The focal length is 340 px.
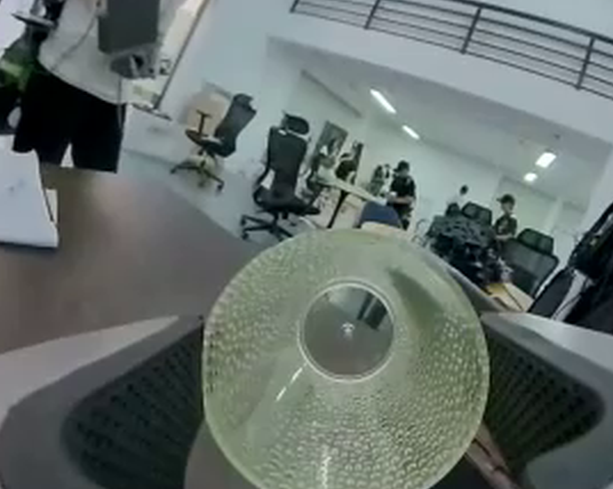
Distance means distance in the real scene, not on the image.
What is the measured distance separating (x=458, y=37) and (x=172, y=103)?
3.85 m

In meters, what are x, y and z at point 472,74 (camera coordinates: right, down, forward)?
(2.025, -1.996, 3.539)

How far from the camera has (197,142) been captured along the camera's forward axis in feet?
12.41

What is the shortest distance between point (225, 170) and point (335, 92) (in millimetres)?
2646

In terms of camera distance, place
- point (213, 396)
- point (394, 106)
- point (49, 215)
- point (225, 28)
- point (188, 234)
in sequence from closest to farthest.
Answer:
point (213, 396) → point (49, 215) → point (188, 234) → point (225, 28) → point (394, 106)

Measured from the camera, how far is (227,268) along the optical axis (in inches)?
26.58

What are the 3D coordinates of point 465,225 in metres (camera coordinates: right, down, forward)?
(0.773, -0.071, 1.601)

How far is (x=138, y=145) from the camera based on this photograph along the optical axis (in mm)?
3591

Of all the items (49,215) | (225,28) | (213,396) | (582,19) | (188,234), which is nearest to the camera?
(213,396)

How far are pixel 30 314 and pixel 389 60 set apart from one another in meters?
4.65

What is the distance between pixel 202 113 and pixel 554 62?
14.285 ft

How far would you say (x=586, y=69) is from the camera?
9.361ft

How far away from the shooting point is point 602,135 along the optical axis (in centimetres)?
293.2

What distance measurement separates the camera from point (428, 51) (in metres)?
3.76

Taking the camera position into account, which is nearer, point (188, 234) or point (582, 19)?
point (188, 234)

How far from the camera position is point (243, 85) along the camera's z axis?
4.79 m

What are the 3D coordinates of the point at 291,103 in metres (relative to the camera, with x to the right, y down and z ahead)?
(-0.285, -2.391, 5.589)

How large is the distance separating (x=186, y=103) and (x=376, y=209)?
336.4 centimetres

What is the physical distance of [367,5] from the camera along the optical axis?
4.07 metres

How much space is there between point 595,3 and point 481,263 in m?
4.06

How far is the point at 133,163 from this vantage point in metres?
3.52

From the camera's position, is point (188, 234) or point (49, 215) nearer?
point (49, 215)

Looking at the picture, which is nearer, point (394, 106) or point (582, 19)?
point (582, 19)
